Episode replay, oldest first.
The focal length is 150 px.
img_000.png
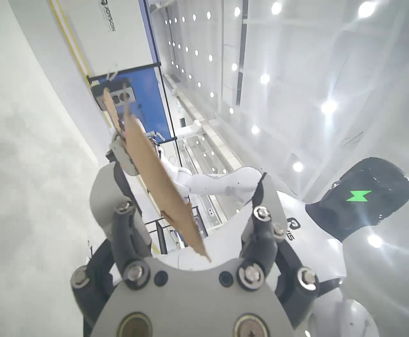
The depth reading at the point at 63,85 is 1.7m.
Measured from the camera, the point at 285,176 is 4.6m away.
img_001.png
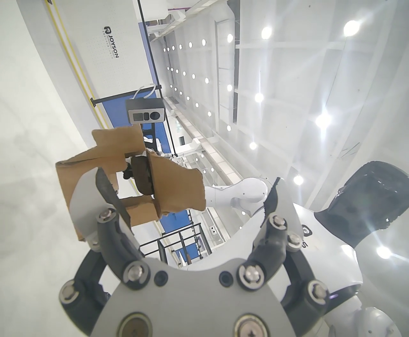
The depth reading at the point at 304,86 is 3.4m.
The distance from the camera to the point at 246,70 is 4.5m.
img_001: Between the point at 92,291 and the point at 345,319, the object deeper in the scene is the point at 345,319.
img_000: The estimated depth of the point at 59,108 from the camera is 0.4m.
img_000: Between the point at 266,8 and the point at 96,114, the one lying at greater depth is the point at 266,8.
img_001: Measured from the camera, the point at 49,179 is 0.3m away.
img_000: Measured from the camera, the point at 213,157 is 6.8m away.
